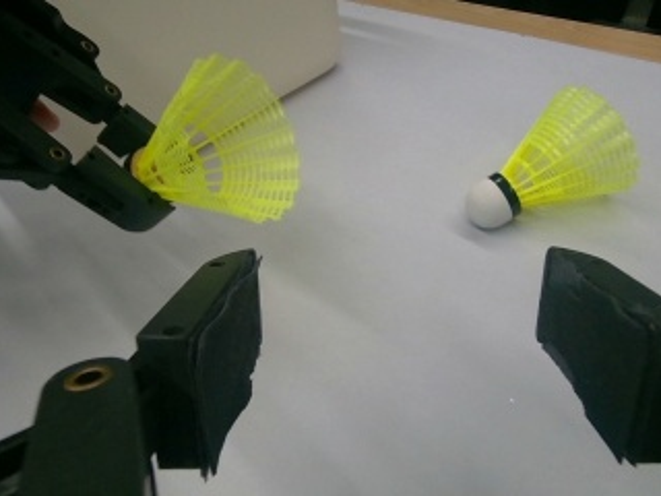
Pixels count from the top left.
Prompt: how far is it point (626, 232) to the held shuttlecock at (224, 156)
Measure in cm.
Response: 20.8 centimetres.

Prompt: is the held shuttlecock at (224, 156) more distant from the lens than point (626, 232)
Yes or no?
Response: No.

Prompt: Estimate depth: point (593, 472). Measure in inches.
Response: 6.1 inches.

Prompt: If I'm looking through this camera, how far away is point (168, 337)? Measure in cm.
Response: 6.7 centimetres.

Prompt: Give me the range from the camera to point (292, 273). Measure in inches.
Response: 9.7 inches.

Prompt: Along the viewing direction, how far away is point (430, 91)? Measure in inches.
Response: 14.0 inches.

